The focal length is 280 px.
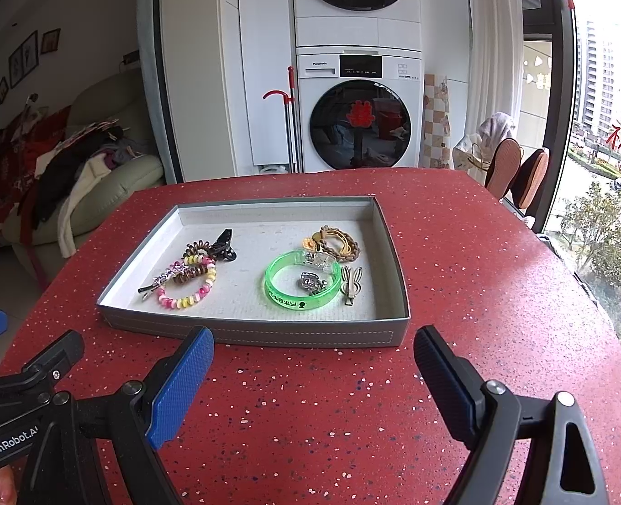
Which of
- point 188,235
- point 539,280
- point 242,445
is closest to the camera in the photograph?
point 242,445

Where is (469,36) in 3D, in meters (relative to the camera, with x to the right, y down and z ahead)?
(0.863, -1.179, 1.003)

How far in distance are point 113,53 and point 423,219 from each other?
2432 mm

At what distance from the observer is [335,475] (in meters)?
0.136

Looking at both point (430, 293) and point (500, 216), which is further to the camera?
point (500, 216)

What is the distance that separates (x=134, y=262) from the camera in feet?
0.939

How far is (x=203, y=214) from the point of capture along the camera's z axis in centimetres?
38.8

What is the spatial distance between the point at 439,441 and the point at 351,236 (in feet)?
0.847

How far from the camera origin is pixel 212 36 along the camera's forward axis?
0.784 metres

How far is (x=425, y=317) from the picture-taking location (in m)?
0.240

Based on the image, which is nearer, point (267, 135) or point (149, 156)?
point (149, 156)

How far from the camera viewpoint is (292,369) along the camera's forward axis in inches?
8.15

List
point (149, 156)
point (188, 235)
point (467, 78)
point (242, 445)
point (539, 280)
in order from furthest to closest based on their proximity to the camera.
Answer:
point (467, 78) → point (149, 156) → point (188, 235) → point (539, 280) → point (242, 445)

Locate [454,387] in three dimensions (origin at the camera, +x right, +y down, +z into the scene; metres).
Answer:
(0.043, 0.040, 0.069)

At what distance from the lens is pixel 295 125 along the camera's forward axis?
3.732ft

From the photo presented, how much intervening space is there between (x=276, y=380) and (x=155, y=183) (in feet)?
3.945

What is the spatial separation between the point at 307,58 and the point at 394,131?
0.548m

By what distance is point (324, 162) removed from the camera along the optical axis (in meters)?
1.365

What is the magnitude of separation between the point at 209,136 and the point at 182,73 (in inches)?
12.04

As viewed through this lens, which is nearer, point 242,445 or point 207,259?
point 242,445

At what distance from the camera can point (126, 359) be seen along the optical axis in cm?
20.9

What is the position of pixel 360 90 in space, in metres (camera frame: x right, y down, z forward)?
(0.231, -0.753, 1.136)

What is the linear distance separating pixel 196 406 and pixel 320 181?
1.406 feet
